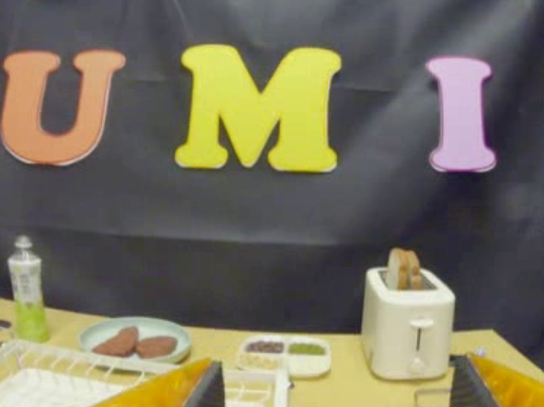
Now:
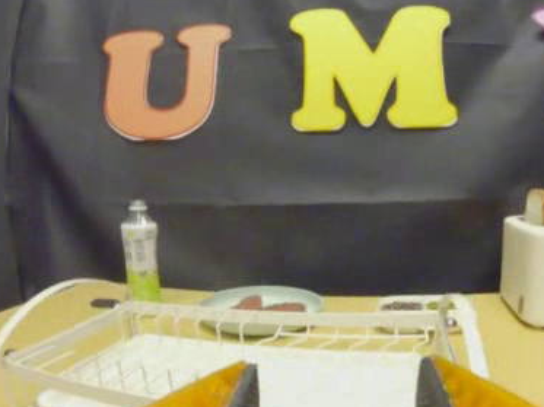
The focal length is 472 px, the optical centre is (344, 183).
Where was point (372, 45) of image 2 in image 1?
[260, 86]
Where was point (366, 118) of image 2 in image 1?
[247, 159]
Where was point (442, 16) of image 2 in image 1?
[333, 60]
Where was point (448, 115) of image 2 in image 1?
[327, 161]
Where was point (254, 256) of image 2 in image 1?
[135, 283]
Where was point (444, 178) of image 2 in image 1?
[317, 223]
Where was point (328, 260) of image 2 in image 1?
[203, 294]
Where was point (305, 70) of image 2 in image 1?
[192, 106]
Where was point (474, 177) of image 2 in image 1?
[347, 223]
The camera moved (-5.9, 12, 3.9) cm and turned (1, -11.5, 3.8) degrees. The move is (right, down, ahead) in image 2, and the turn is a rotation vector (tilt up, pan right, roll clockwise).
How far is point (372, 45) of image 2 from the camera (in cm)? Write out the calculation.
Same point in image 1: (260, 86)
Lens distortion: too large to triangulate
Depth ≈ 97.3 cm
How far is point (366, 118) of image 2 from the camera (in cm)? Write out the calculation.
Same point in image 1: (247, 159)
Lens distortion: too large to triangulate
Depth ≈ 96.6 cm
